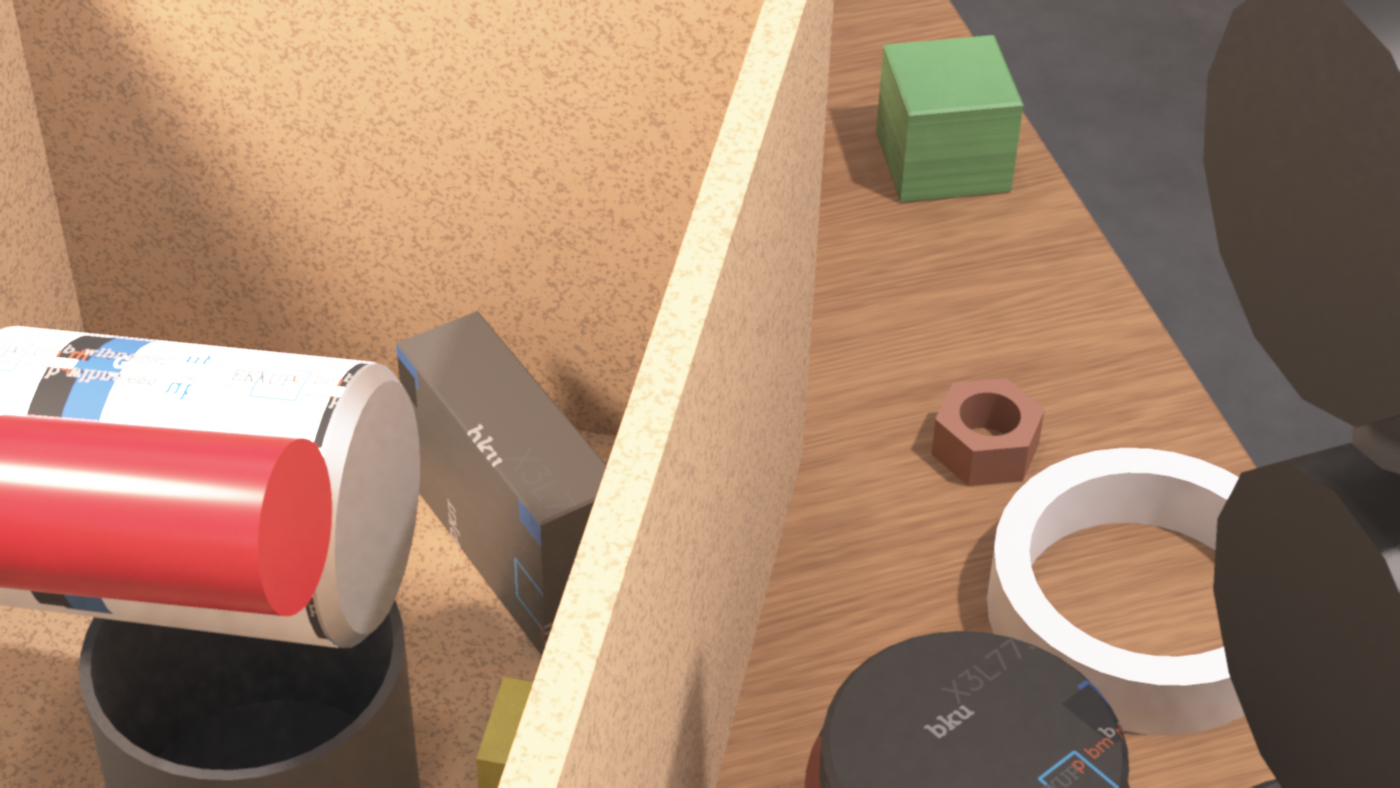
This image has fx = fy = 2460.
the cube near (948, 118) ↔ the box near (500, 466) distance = 25.3 centimeters
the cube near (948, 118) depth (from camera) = 89.2 centimeters
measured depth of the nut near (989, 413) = 82.9 centimeters
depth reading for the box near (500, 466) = 72.7 centimeters
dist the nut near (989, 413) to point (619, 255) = 14.6 centimeters
